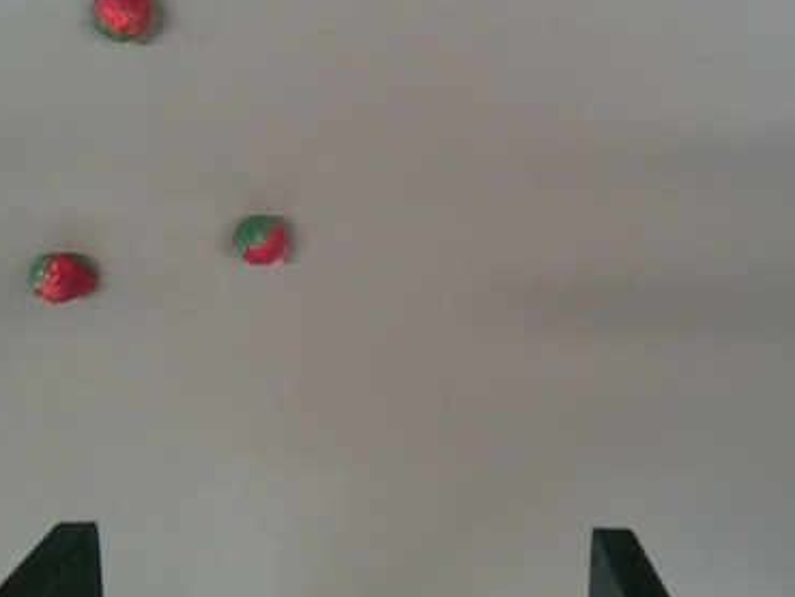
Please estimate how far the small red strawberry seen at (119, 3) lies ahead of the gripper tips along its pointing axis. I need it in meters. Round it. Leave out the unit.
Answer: 0.32
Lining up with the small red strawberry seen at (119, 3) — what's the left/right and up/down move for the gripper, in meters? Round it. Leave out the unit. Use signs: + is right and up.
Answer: [-0.15, 0.16]
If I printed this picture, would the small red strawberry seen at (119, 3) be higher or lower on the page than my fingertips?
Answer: higher
